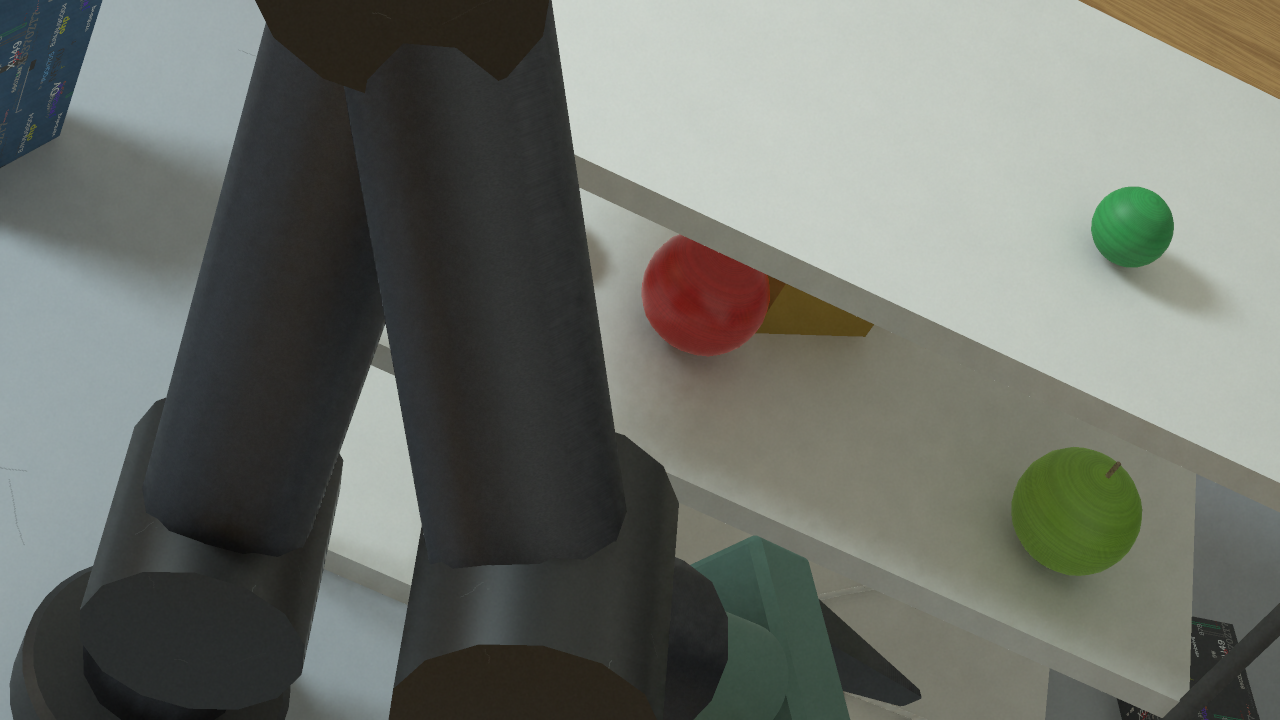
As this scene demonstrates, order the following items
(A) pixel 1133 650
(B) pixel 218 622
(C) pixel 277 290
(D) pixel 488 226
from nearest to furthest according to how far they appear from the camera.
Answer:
1. (D) pixel 488 226
2. (C) pixel 277 290
3. (B) pixel 218 622
4. (A) pixel 1133 650

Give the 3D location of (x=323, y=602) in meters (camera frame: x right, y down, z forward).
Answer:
(-0.155, 0.119, 1.147)

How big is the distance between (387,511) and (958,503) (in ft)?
0.937

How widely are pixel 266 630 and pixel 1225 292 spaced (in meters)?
0.460

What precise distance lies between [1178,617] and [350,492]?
41.4 cm

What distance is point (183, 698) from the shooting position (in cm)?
97.7

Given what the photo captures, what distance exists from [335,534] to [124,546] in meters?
0.229

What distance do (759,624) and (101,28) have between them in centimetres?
62.0

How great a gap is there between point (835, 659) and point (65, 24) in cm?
51.8

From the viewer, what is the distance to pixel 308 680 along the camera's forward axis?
3.657 feet

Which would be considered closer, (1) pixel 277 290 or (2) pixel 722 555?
(1) pixel 277 290

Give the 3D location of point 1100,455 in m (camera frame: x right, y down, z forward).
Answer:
(0.218, 0.045, 1.110)

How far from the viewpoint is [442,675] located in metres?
0.768

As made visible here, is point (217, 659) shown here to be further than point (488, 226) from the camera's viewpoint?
Yes

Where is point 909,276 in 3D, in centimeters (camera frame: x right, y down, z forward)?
(11.4, -3.5, 98.8)

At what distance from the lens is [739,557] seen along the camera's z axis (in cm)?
94.5

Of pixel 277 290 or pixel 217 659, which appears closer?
pixel 277 290

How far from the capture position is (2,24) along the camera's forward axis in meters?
1.137

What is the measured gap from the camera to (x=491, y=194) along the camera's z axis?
736 millimetres

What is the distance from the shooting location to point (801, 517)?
1.082 meters

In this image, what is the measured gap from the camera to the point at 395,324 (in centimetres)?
76.6

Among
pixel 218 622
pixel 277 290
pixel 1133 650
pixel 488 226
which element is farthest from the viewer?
pixel 1133 650

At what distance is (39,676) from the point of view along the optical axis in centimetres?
101.8
